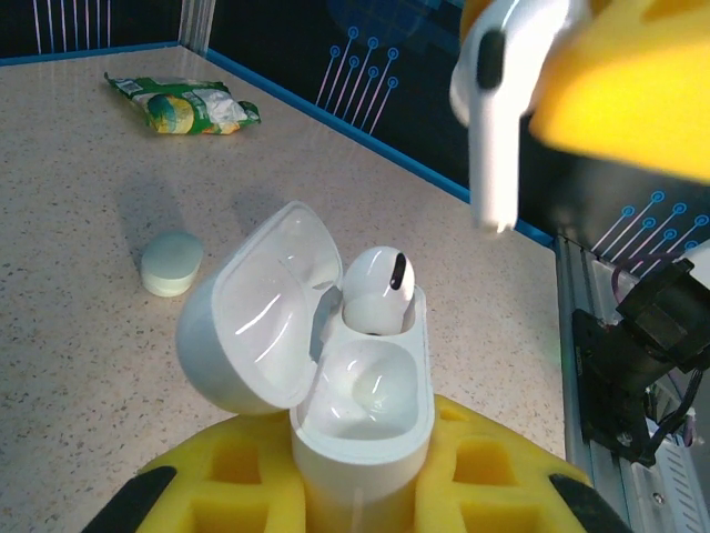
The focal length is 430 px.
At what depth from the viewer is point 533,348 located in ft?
1.52

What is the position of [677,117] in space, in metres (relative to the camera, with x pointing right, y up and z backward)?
(0.041, 0.019, -0.054)

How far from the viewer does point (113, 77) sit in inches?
21.98

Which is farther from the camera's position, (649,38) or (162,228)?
(162,228)

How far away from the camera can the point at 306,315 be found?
0.07 meters

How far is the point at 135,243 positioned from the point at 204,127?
22.0 centimetres

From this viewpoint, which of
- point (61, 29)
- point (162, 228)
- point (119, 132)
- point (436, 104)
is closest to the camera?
point (162, 228)

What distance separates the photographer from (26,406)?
24.3cm

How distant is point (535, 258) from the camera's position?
24.82 inches

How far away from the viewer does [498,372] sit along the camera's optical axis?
0.41m

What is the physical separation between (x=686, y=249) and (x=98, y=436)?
79.5 centimetres

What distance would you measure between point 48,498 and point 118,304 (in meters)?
0.13

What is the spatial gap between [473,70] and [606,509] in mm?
57

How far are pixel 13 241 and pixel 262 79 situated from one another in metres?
0.56

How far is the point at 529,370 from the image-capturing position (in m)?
0.43

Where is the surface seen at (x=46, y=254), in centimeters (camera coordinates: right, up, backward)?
(-23.2, 0.8, -32.2)

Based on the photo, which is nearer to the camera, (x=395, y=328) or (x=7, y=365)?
(x=395, y=328)

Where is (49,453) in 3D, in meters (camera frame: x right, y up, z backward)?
(-0.165, -0.101, -0.231)

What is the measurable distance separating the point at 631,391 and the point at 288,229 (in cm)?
48.0

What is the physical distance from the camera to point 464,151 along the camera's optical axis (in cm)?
71.6

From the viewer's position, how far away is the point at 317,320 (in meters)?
0.08

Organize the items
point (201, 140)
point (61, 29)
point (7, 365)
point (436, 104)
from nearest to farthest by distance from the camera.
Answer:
point (7, 365)
point (201, 140)
point (61, 29)
point (436, 104)

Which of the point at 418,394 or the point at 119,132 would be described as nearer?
the point at 418,394
